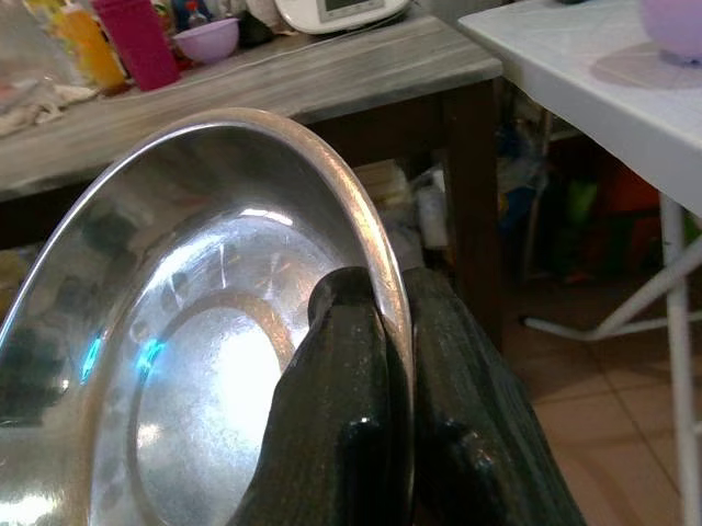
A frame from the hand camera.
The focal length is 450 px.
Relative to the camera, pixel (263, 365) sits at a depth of 0.13 m.
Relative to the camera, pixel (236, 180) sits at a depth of 0.14 m.
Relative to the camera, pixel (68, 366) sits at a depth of 0.18 m.
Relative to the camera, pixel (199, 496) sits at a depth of 0.13 m.
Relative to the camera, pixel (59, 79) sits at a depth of 1.04 m.
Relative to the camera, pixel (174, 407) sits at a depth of 0.15 m.
